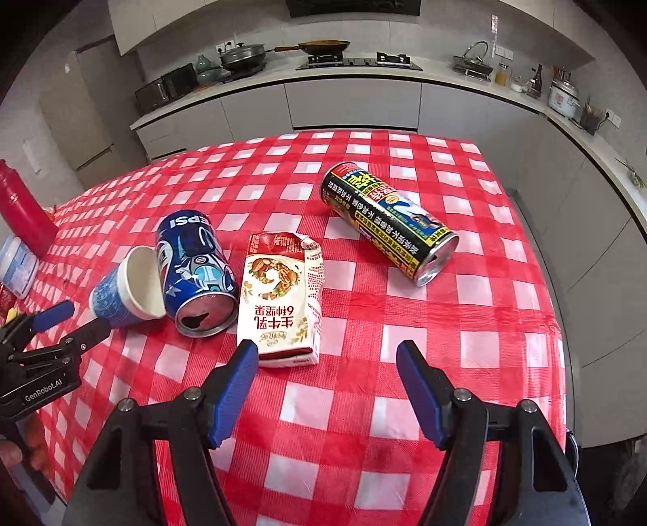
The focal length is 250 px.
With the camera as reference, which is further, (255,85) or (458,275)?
(255,85)

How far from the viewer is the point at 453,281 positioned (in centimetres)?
19.7

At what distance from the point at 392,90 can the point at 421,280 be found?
1.347 meters

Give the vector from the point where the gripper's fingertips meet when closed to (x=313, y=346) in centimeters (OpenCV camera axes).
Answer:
(-0.8, 0.6, 2.4)

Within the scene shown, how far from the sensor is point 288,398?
16.0 cm

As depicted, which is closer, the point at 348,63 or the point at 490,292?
the point at 490,292

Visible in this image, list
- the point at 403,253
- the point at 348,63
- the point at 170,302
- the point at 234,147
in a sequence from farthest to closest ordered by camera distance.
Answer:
1. the point at 348,63
2. the point at 234,147
3. the point at 403,253
4. the point at 170,302

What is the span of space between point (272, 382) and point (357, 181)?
0.175 m

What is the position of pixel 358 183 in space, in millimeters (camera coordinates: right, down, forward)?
(29, -80, 202)

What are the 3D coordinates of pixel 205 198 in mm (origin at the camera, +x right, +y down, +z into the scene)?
(-164, -108, 301)

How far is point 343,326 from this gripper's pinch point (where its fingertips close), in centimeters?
5.8

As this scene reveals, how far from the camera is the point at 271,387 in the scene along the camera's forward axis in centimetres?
16.5

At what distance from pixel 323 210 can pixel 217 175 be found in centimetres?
19.5

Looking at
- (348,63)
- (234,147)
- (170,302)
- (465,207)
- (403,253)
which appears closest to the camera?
(170,302)

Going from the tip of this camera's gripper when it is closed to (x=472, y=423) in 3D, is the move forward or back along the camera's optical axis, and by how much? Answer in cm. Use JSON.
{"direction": "back", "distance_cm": 7.1}

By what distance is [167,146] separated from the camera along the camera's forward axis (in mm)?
1442

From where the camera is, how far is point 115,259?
0.865 ft

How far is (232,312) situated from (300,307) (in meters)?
0.058

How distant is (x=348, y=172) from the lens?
0.212m

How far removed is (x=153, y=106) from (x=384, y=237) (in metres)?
2.178

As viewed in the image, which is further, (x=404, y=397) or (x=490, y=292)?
(x=490, y=292)

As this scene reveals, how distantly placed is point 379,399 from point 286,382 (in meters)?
0.067

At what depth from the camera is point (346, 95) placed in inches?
43.37

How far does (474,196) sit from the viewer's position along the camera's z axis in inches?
10.04

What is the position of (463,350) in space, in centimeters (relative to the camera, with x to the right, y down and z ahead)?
(10.5, 5.5, 16.4)

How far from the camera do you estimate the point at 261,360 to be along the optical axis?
0.504ft

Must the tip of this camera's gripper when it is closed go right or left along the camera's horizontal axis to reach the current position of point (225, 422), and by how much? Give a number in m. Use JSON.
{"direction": "left", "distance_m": 0.036}
